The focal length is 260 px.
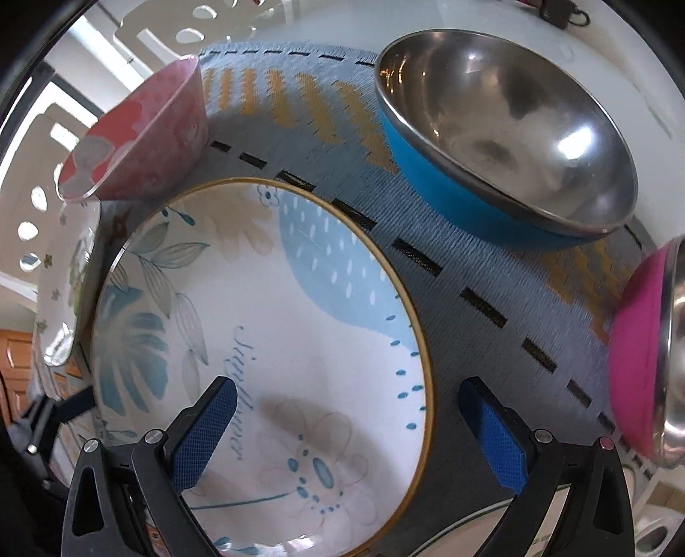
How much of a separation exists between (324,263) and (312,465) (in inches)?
3.32

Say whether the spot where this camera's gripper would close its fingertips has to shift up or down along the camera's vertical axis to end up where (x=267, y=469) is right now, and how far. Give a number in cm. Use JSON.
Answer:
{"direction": "down", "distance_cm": 3.7}

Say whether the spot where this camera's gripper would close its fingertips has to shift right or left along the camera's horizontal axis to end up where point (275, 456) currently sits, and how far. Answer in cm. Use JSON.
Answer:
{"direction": "left", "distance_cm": 3.2}

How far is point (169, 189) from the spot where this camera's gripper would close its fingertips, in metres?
0.181

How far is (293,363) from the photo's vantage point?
0.334 ft

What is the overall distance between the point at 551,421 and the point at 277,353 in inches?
5.46

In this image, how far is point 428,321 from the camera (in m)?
0.114

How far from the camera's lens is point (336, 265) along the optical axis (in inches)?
4.11

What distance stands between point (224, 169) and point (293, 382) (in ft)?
0.469

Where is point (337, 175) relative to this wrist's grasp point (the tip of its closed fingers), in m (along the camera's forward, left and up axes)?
(0.004, 0.006, 0.106)

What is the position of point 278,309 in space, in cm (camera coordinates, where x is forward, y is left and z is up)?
(10.6, 2.7, -0.3)

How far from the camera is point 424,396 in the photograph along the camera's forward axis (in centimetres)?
8.9

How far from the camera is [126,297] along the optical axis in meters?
0.125

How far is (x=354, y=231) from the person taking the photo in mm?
101

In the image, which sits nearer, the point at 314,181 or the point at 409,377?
the point at 409,377

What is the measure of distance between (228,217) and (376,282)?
0.264 ft

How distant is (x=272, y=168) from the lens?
5.52 inches

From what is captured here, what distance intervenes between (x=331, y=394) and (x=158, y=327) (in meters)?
0.100

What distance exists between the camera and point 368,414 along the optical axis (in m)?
0.094

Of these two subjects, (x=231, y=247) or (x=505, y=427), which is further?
(x=231, y=247)

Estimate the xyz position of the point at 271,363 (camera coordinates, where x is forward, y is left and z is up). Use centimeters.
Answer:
(10.3, 3.0, -2.5)

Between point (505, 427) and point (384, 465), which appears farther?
point (384, 465)

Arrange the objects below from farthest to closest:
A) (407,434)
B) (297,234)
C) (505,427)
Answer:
(297,234) > (407,434) > (505,427)

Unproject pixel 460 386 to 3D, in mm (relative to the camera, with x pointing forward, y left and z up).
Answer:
(105, -51, -37)

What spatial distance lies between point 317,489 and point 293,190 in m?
0.131

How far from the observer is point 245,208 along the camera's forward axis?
0.116 m

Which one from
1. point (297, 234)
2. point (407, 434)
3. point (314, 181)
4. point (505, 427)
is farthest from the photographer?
point (314, 181)
